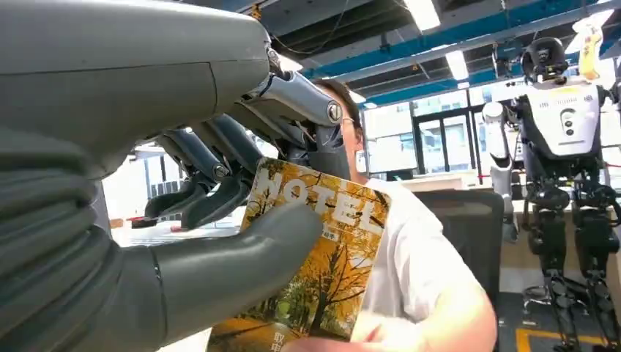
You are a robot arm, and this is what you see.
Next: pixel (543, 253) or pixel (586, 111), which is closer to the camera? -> Pixel (586, 111) is in front.
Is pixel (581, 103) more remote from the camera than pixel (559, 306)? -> No
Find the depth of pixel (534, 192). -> It's about 1.59 metres away.
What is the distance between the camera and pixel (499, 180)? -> It's 1.57 metres away.
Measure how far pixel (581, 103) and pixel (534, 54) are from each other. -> My estimate is 0.34 metres.
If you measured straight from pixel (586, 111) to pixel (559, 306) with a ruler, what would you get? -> 0.99 metres or so.
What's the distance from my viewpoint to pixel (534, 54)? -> Pixel (534, 54) sits about 1.55 metres away.
